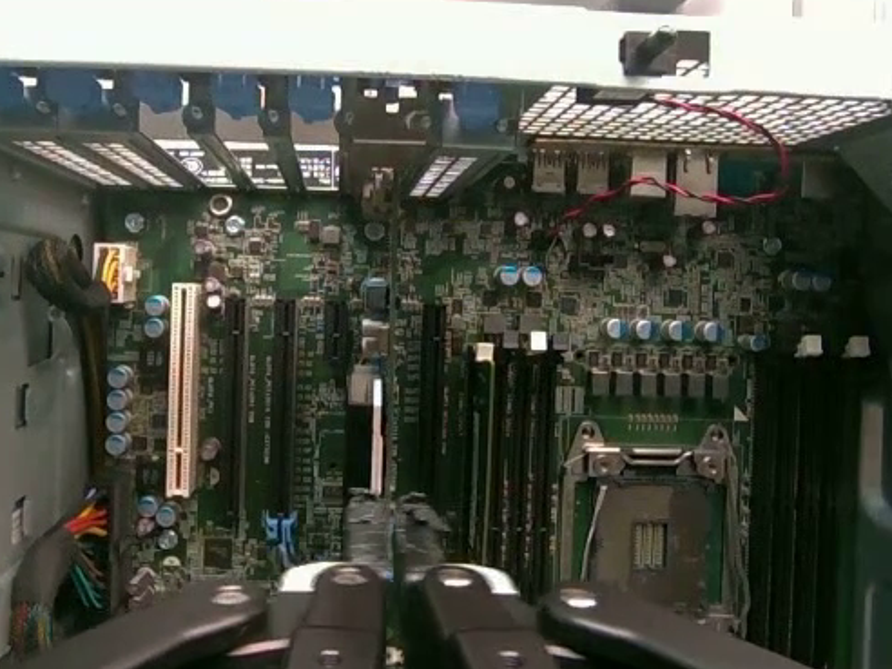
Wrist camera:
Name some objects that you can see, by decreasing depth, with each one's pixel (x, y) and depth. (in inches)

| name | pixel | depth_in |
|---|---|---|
| blue capacitor | [711, 332] | 11.6 |
| blue capacitor | [673, 330] | 11.6 |
| blue capacitor | [640, 329] | 11.6 |
| black RAM slot | [285, 314] | 11.6 |
| black RAM slot | [432, 349] | 11.6 |
| black RAM slot | [338, 339] | 11.6 |
| black RAM slot | [236, 312] | 11.6 |
| blue capacitor | [615, 329] | 11.6 |
| blue capacitor | [532, 276] | 11.5 |
| blue capacitor | [120, 376] | 11.4 |
| blue capacitor | [116, 421] | 11.4 |
| blue capacitor | [116, 445] | 11.4 |
| white PCI slot | [184, 363] | 11.3 |
| black cable bundle | [53, 265] | 9.3 |

